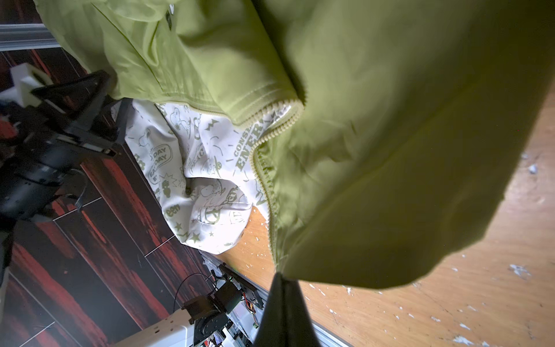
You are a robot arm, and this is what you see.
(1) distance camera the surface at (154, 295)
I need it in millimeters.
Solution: Around 683 millimeters.
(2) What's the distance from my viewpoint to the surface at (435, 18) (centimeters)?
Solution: Depth: 8.4 centimeters.
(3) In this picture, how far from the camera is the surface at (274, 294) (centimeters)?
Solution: Around 7.8 centimeters.
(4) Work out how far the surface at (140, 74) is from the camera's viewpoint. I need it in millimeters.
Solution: 261 millimeters or so.
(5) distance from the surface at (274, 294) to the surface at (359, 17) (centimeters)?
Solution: Best guess: 12.6 centimeters.
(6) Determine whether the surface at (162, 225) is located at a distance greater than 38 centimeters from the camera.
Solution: Yes.
